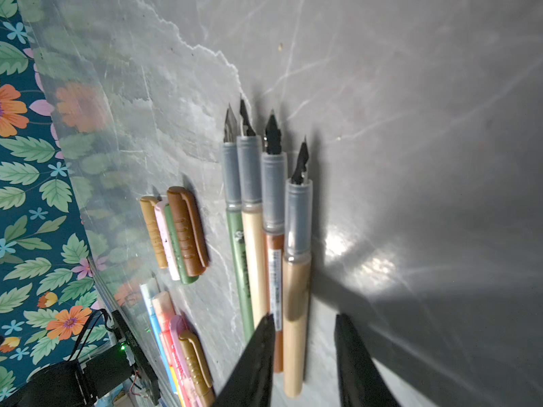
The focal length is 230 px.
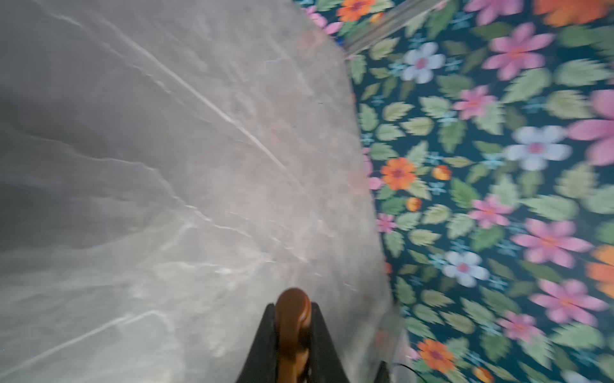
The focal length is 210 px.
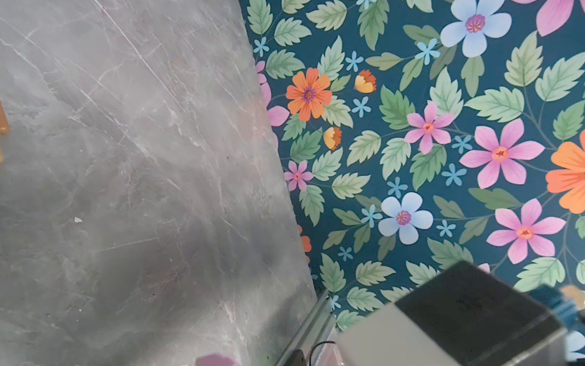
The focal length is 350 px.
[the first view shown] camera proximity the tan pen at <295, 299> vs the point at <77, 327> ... tan pen at <295, 299>
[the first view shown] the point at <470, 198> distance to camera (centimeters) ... 5.3
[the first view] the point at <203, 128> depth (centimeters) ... 13.4
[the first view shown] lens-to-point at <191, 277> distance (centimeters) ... 18.0
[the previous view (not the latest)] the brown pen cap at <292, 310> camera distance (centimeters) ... 8.0
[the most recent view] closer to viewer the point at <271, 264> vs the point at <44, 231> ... point at <44, 231>
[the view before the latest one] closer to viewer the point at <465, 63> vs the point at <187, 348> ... point at <187, 348>
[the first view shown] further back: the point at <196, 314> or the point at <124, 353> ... point at <124, 353>
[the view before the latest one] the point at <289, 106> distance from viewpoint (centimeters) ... 34.3
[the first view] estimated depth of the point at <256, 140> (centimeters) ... 10.0
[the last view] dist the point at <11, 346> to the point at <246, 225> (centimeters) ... 31.9
